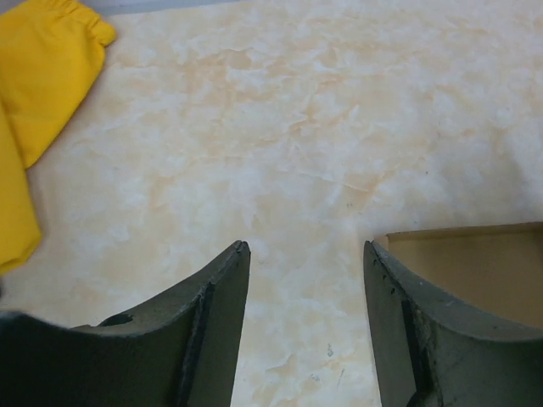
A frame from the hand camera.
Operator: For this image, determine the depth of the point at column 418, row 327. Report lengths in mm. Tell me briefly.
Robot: In this image, the depth of the point at column 418, row 327 is roughly 73 millimetres.
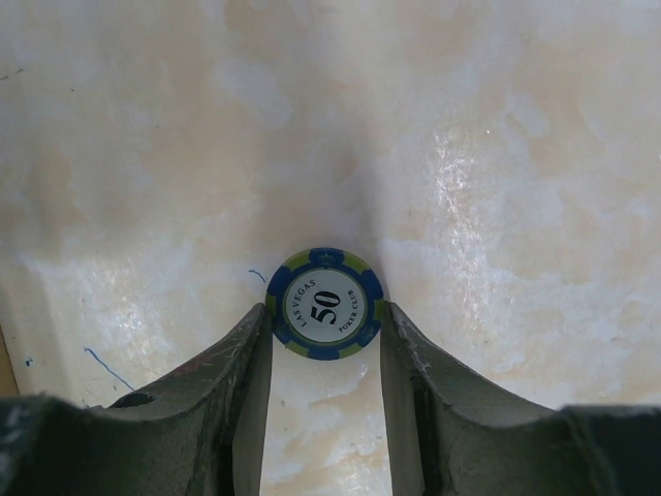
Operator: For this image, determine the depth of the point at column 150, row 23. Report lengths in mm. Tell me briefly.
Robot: In this image, the depth of the point at column 150, row 23 is roughly 128 millimetres.
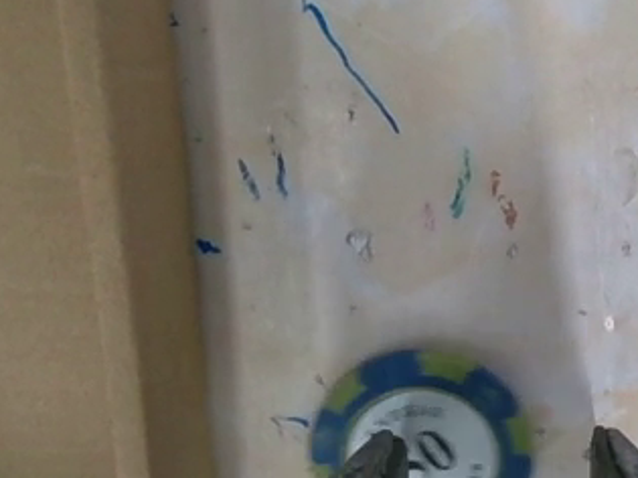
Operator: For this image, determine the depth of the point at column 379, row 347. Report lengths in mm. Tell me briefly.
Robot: In this image, the depth of the point at column 379, row 347 is roughly 154 millimetres.
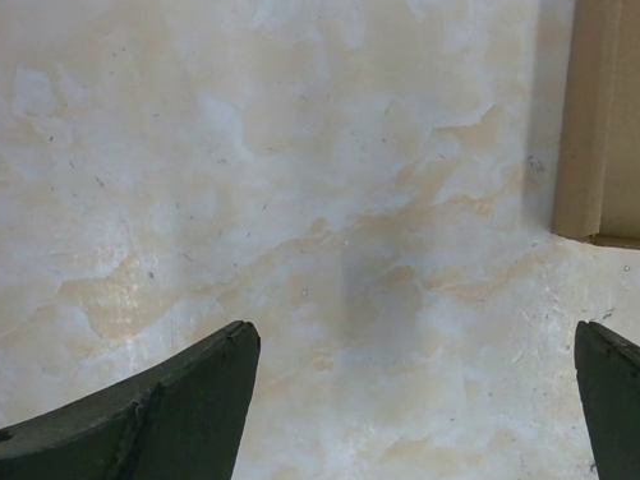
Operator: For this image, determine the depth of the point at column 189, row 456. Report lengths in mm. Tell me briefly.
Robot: In this image, the depth of the point at column 189, row 456 is roughly 109 millimetres.
